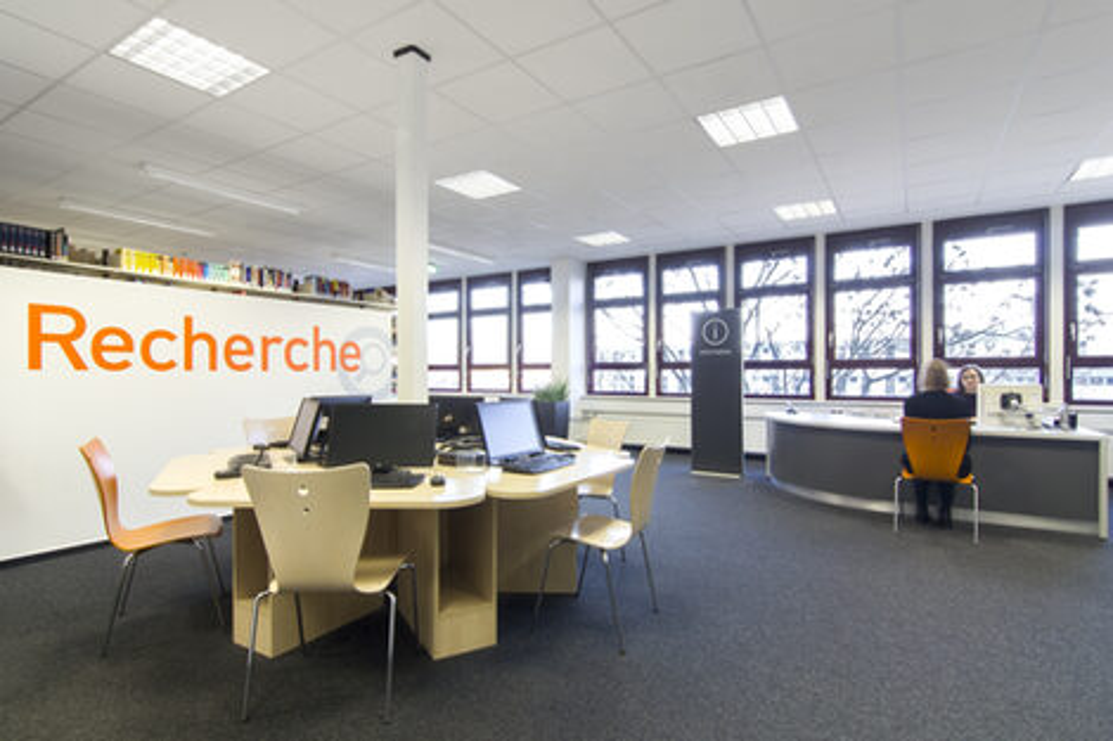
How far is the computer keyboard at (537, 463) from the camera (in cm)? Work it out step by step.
Edge pixels: (500, 467), (574, 458)
Real size ≈ 37.5 cm
Size in the image = sqrt((574 - 500)^2 + (467 - 458)^2) = 75 px
Focal length ≈ 550 px
Distance from the camera = focal length * real size / size in the image = 550 * 37.5 / 75 = 275.0 cm
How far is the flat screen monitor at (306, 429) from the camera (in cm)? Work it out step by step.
Edge pixels: (313, 397), (295, 459)
Real size ≈ 36.1 cm
Size in the image = sqrt((313 - 295)^2 + (459 - 397)^2) = 65 px
Distance from the camera = focal length * real size / size in the image = 550 * 36.1 / 65 = 305.5 cm
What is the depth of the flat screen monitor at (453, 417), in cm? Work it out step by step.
Edge pixels: (429, 398), (484, 398)
Real size ≈ 34.8 cm
Size in the image = 484 - 429 = 55 px
Distance from the camera = focal length * real size / size in the image = 550 * 34.8 / 55 = 348.0 cm
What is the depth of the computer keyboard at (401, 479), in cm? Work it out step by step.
Edge pixels: (371, 477), (424, 478)
Real size ≈ 23.5 cm
Size in the image = sqrt((424 - 371)^2 + (478 - 477)^2) = 53 px
Distance from the camera = focal length * real size / size in the image = 550 * 23.5 / 53 = 243.9 cm
